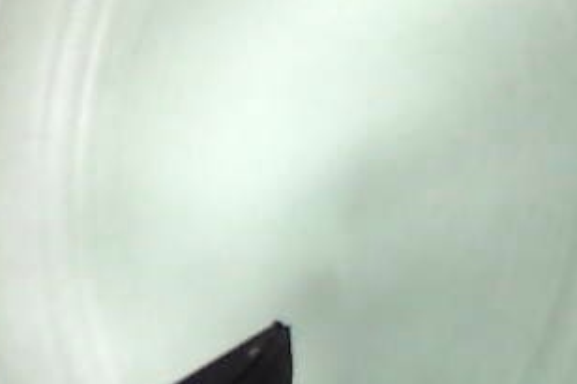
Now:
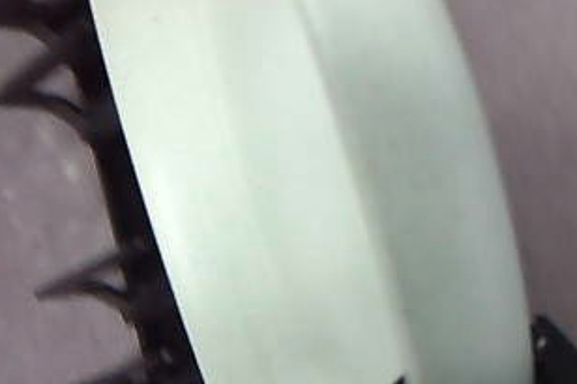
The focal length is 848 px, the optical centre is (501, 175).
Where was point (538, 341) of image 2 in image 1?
on the gripper
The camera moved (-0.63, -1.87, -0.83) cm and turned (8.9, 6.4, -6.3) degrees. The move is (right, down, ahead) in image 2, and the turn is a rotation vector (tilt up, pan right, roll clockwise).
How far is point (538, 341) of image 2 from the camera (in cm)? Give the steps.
Match in image 1: it moves with the camera, so can't triangulate
Depth: about 12.0 cm
